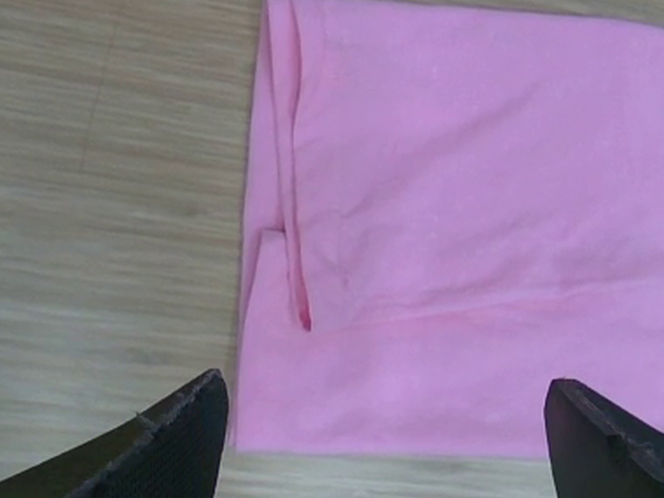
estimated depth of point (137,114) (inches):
12.6
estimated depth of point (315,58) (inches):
12.6
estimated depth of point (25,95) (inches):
12.5
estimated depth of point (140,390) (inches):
12.5
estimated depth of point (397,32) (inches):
12.9
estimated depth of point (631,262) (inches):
13.3
